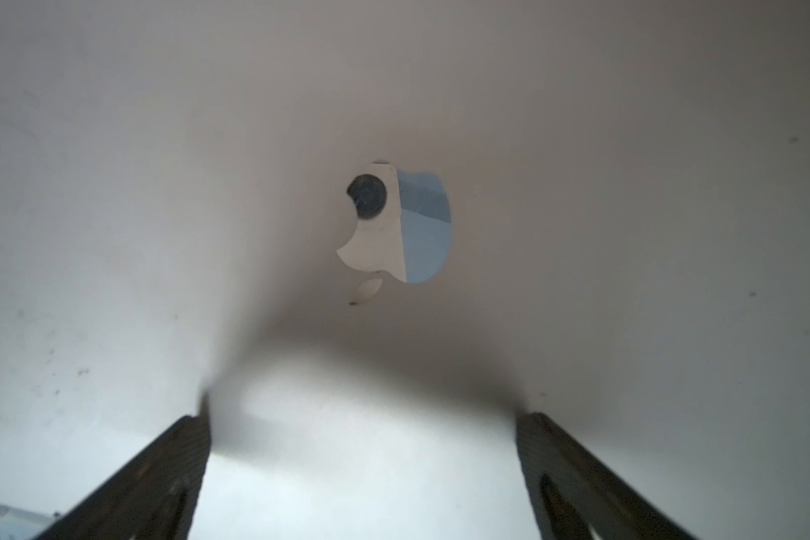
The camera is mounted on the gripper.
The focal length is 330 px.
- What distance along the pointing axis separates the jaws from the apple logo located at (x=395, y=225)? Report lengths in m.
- 0.021 meters
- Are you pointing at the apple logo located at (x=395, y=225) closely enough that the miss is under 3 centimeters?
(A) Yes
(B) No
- B
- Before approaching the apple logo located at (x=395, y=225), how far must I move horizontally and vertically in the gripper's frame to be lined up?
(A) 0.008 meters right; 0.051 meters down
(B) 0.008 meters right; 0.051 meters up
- B
